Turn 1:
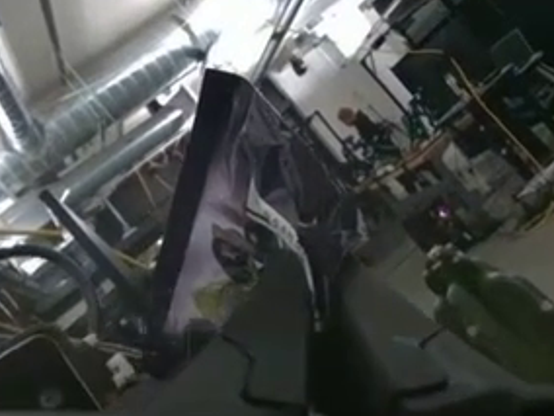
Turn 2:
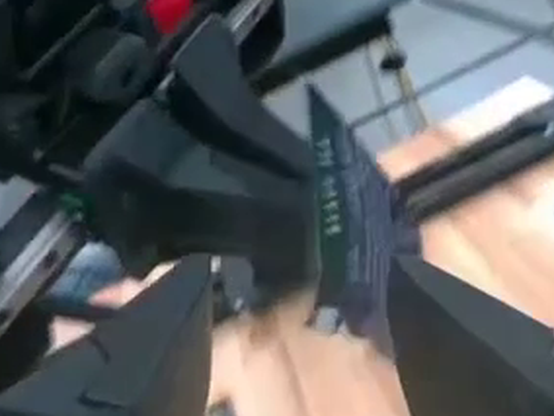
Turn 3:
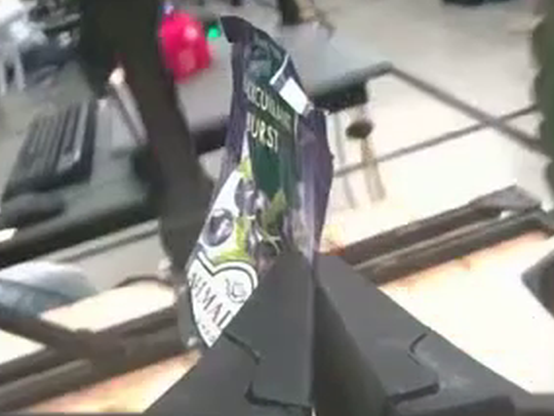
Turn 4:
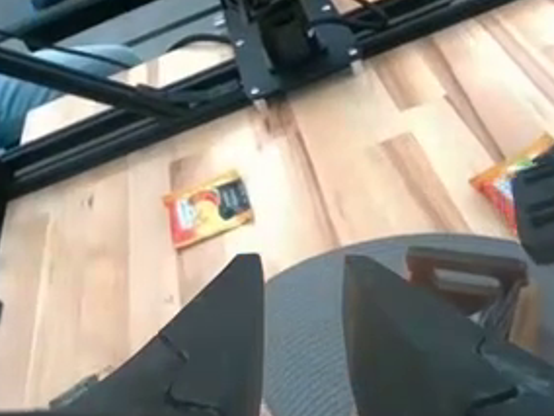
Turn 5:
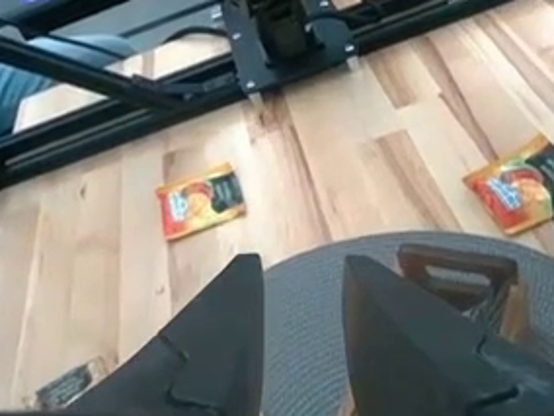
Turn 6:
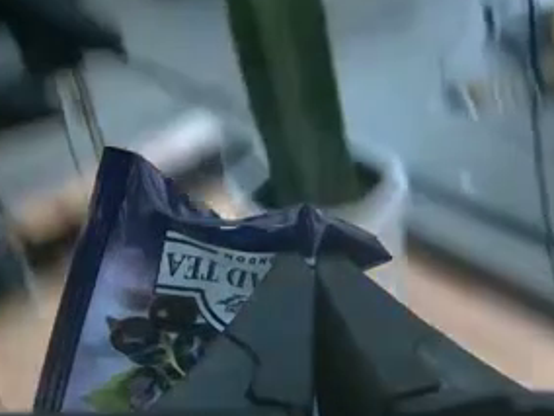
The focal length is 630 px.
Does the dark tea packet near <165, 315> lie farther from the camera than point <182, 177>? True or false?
False

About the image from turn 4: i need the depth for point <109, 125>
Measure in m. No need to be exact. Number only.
0.7

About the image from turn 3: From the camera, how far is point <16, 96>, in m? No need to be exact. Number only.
4.8

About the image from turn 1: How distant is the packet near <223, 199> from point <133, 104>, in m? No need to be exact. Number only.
4.8

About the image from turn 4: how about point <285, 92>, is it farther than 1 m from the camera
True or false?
False

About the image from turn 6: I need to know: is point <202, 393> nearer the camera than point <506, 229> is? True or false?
True

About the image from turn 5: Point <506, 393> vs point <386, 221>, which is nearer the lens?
point <506, 393>

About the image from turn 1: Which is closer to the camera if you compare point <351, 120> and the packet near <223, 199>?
packet near <223, 199>

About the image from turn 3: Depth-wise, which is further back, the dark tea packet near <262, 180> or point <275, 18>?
point <275, 18>

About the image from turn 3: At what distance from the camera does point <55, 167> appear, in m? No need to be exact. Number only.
1.1

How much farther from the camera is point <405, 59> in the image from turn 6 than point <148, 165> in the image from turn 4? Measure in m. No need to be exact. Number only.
2.6

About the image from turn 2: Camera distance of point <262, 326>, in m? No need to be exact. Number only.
0.7

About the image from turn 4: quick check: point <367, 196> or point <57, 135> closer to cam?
point <367, 196>

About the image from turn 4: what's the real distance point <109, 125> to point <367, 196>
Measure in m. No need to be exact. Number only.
0.3

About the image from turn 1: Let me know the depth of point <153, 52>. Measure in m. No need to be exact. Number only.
4.5

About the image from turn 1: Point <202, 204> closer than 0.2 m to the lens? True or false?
True

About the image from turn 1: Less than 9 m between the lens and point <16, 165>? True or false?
True

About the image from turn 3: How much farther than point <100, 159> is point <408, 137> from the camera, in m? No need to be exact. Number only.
2.0

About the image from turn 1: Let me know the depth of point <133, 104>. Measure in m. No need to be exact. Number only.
4.7

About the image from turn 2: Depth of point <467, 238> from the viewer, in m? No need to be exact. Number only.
0.6

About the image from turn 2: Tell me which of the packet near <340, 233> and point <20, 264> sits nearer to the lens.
packet near <340, 233>

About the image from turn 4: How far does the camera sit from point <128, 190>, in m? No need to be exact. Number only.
0.6

